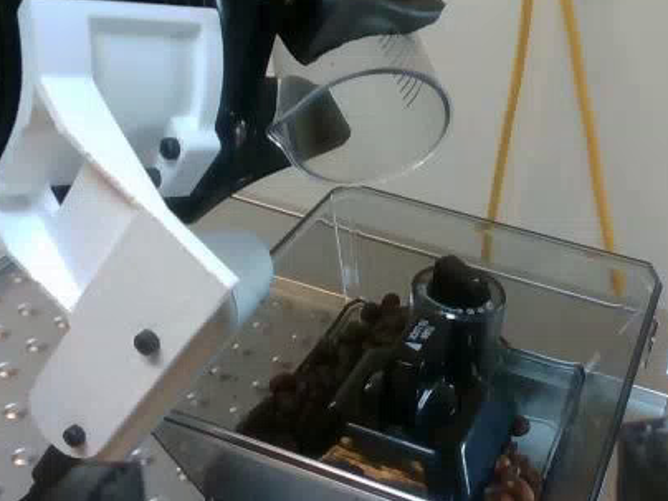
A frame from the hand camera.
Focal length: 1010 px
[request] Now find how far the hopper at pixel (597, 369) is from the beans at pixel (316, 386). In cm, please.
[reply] 11
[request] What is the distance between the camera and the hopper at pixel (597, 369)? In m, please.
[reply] 0.37
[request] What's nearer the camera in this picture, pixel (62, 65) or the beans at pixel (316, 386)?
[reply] pixel (62, 65)
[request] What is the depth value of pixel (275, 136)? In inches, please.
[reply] 13
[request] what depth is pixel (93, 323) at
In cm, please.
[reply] 24
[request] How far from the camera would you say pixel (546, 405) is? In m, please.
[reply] 0.38
